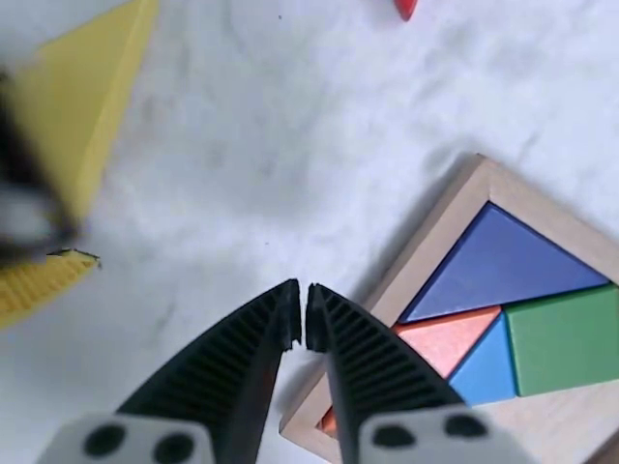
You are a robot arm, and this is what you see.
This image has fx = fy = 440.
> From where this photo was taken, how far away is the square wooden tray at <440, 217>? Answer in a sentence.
The square wooden tray at <440, 217> appears at a camera distance of 13.5 centimetres.
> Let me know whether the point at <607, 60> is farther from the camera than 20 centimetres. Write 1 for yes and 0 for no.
0
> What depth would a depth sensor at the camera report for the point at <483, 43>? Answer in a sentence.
The point at <483, 43> sits 12.9 centimetres from the camera.
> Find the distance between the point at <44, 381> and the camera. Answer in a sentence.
Judging by eye, the point at <44, 381> is 17.1 centimetres from the camera.
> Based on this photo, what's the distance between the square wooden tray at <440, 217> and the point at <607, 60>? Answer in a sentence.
The actual distance between the square wooden tray at <440, 217> and the point at <607, 60> is close to 6.6 centimetres.
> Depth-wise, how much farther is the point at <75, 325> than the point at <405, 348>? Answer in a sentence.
Measured from the camera, the point at <75, 325> sits behind the point at <405, 348> by 6.4 centimetres.
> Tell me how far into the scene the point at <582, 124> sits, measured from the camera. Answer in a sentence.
The picture puts the point at <582, 124> at a depth of 13.4 centimetres.
